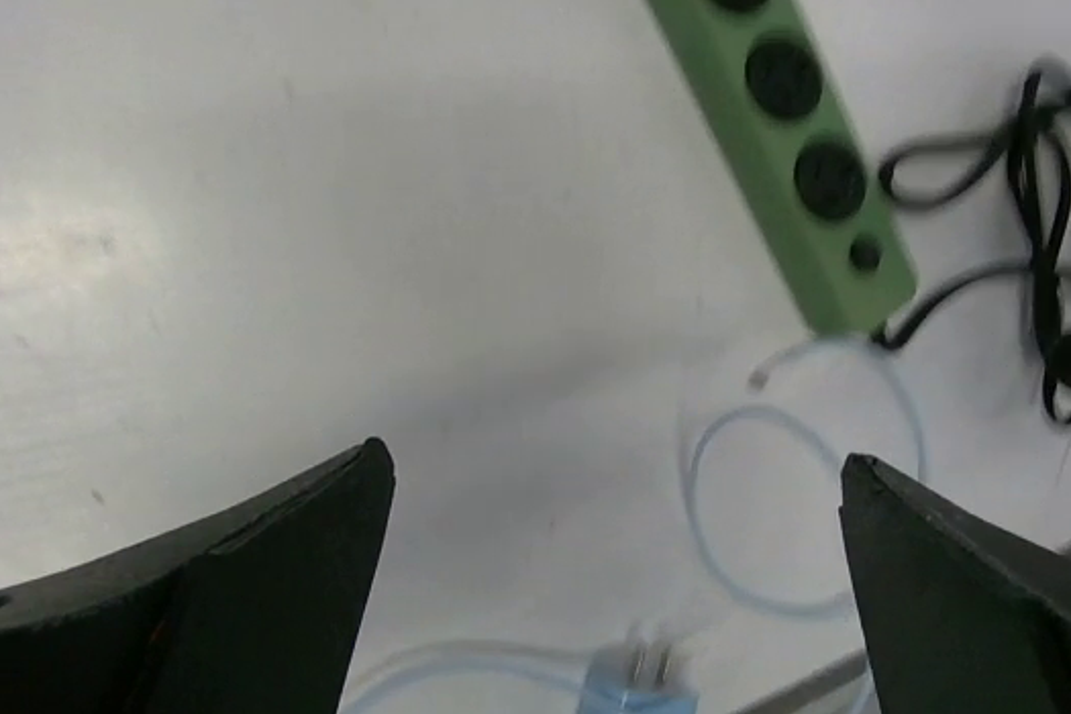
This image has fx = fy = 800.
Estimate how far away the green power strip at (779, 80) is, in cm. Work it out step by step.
Actual size ≈ 5.0 cm
Edges: (706, 116), (820, 60)
Size in pixels = √((820 - 706)² + (116 - 60)²) = 127 px
Distance from the camera = focal length × actual size / size in pixels = 800 × 5.0 / 127 = 31.5 cm
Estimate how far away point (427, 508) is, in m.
0.288
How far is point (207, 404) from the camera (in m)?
0.255
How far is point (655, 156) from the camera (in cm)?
32.4
